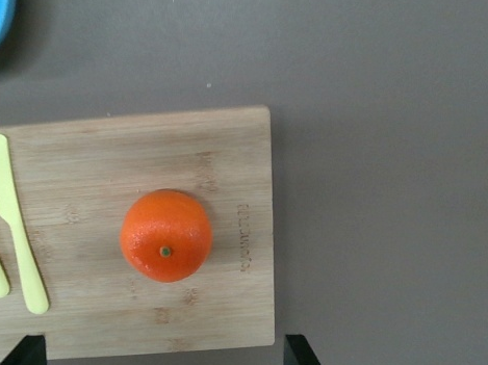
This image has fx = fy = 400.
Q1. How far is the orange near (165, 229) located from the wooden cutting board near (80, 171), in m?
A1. approx 0.098 meters

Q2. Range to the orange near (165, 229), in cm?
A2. About 31.0 centimeters from the camera.

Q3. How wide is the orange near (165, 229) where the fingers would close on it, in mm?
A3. 72 millimeters

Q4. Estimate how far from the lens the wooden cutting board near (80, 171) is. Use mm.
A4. Roughly 350 millimeters.

